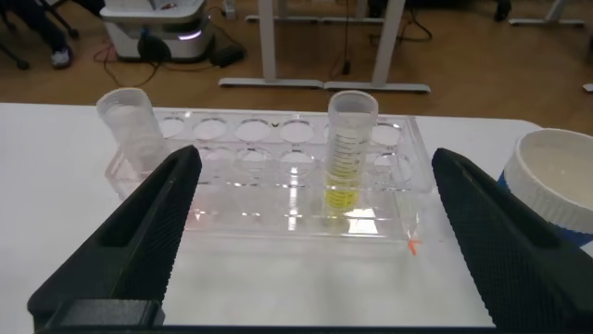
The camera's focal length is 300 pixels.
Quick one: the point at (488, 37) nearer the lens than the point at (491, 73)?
No
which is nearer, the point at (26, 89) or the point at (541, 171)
The point at (541, 171)
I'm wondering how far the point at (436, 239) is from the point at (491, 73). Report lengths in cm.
201.7 cm
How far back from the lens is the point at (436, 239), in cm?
26.4 cm
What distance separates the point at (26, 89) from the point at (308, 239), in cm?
218.0 cm
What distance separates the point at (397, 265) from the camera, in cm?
24.9 cm
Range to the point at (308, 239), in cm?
26.6 cm
